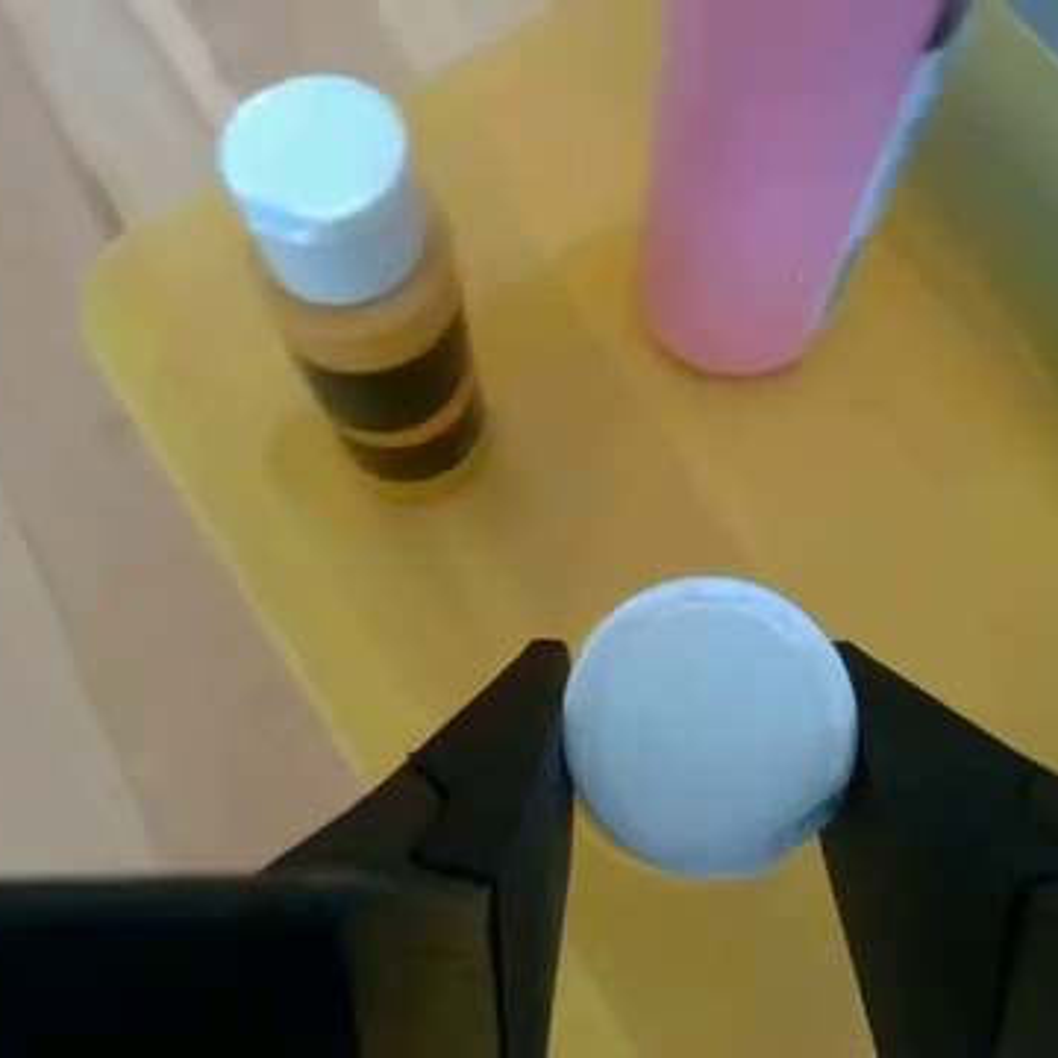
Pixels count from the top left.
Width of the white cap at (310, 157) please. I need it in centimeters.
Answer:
Best guess: 2.4 centimeters.
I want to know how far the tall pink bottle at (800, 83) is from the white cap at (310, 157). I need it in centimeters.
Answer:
Straight line: 7.5 centimeters.
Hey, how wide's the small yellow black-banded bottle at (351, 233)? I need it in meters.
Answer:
Maybe 0.031 meters.
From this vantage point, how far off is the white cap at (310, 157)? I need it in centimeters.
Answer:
It's roughly 13.5 centimeters from the lens.
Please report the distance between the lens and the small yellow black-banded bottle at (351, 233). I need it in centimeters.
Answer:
13.6 centimeters, roughly.
